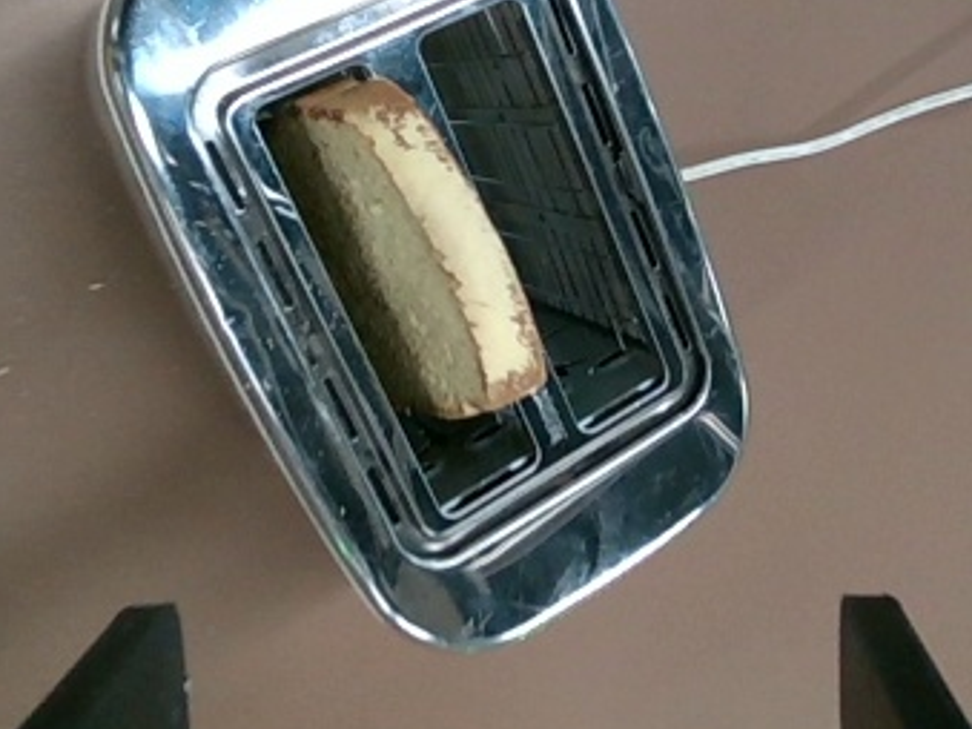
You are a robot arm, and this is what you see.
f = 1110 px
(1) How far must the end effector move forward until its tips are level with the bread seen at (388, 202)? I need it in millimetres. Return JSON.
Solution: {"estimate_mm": 150}
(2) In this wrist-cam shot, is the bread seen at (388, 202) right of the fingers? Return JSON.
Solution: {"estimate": false}
